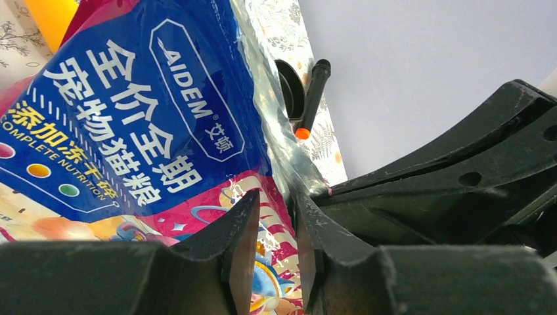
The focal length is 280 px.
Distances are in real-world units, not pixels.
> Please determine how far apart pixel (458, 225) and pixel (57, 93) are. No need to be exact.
about 22 centimeters
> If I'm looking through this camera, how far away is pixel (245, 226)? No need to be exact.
about 9 centimeters
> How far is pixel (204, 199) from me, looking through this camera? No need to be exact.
about 18 centimeters
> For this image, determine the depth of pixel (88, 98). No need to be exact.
about 15 centimeters
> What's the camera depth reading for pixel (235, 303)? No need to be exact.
about 7 centimeters
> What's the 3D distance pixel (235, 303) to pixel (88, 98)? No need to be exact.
about 14 centimeters
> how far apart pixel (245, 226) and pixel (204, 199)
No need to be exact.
about 9 centimeters
